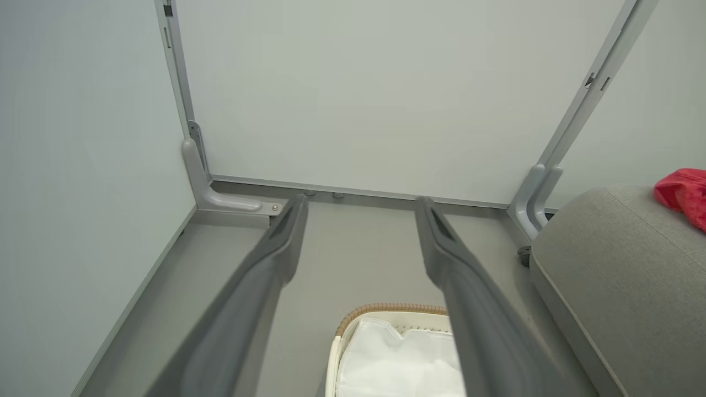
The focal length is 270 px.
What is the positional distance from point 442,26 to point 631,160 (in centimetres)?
74.0

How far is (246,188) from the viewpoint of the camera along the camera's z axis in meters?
0.818

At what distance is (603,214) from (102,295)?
2.816 ft

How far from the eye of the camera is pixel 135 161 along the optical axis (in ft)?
1.395

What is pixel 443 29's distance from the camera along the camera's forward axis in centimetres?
57.3

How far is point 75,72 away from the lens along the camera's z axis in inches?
11.72

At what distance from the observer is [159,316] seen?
1.681 feet

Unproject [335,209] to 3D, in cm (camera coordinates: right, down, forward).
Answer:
(-5.2, 6.0, 83.9)

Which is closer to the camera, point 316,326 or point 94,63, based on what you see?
point 94,63

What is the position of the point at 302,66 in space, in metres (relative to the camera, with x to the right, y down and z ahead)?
(-0.112, -0.277, 0.602)

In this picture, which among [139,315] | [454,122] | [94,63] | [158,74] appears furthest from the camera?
[454,122]

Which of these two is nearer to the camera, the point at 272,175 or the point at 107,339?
the point at 107,339

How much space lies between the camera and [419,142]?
28.49 inches

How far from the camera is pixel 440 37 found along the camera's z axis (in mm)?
581

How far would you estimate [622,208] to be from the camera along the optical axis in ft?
1.554

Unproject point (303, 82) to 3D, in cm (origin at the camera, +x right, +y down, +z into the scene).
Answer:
(-11.3, -24.8, 62.4)

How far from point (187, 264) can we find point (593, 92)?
108.8 centimetres

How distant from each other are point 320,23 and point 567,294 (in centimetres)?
75.1

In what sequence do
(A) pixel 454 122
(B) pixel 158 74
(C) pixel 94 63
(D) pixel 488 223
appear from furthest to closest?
(D) pixel 488 223 → (A) pixel 454 122 → (B) pixel 158 74 → (C) pixel 94 63

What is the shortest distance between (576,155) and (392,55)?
622 millimetres

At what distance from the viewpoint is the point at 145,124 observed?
439 millimetres

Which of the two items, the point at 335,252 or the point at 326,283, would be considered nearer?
the point at 326,283

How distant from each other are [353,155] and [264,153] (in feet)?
0.782
